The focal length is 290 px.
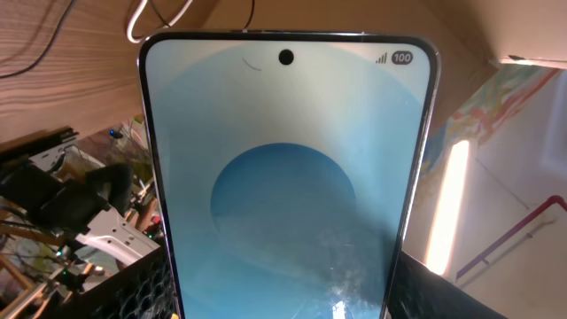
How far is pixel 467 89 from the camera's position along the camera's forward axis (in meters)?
0.896

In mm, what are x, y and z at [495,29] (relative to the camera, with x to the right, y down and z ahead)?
(520, -322, 697)

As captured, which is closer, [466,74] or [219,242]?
[219,242]

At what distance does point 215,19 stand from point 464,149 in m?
2.661

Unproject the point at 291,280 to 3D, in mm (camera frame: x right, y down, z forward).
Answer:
(2, 36, 87)

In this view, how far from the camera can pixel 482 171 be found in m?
2.744

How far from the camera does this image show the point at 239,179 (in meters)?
0.076

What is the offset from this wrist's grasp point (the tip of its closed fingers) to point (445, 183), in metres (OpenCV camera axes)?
(1.455, 0.176, 2.480)

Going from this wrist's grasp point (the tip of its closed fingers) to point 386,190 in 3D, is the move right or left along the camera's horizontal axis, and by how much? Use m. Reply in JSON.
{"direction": "right", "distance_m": 0.028}

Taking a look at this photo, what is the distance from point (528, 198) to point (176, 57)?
3.163 meters

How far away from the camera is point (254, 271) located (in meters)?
0.086

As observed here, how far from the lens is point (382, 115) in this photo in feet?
0.228

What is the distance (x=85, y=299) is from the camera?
6.0 centimetres

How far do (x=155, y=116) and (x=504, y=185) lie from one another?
10.597 feet

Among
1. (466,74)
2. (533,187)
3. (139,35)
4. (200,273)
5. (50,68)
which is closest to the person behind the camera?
(200,273)

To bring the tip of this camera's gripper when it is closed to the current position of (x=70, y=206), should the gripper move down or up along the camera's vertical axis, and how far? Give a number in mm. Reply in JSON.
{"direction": "down", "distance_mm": 37}

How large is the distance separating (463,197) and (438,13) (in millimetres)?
2381

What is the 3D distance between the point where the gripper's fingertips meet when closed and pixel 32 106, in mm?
515

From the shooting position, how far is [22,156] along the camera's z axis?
0.459 m

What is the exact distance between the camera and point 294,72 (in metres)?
0.067

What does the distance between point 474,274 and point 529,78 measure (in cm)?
184.7

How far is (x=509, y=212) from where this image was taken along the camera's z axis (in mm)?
2461

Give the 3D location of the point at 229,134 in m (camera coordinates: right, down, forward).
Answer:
(-0.014, -0.007, 0.072)

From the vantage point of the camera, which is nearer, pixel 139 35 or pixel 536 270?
pixel 139 35

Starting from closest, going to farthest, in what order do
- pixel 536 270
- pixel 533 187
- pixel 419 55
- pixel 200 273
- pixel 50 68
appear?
1. pixel 419 55
2. pixel 200 273
3. pixel 50 68
4. pixel 536 270
5. pixel 533 187

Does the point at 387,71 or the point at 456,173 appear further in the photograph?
the point at 456,173

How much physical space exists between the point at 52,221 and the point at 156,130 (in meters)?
0.485
